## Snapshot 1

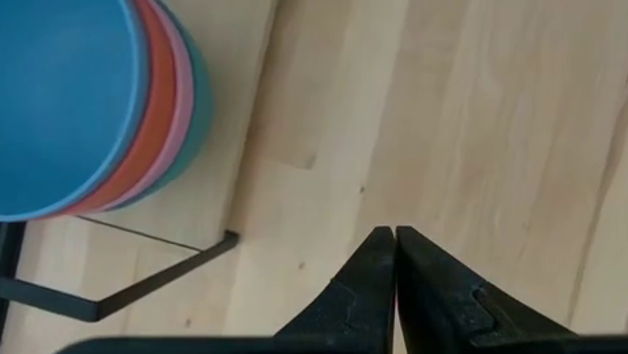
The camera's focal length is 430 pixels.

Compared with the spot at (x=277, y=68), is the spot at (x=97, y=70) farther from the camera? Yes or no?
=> no
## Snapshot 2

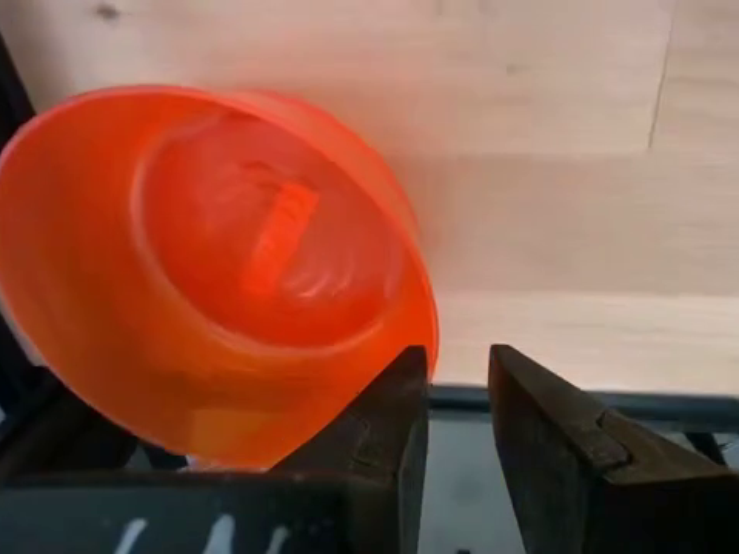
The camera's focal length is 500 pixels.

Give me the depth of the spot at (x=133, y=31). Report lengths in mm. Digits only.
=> 146
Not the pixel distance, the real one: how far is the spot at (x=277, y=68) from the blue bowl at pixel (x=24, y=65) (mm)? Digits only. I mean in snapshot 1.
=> 176
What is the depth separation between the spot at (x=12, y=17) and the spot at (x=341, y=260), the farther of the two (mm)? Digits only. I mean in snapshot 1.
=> 99
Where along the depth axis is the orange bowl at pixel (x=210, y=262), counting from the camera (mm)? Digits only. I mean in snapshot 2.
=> 172
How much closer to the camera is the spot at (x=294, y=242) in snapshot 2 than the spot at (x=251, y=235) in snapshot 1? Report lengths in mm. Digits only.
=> 222
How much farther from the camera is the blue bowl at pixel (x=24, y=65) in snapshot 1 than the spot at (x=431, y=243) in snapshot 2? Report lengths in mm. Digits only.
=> 125
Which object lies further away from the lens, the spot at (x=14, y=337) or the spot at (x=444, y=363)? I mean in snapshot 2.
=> spot at (x=14, y=337)
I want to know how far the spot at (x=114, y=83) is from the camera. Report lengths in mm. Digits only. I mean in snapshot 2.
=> 155
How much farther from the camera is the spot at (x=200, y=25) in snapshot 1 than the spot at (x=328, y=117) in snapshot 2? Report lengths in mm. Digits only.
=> 196
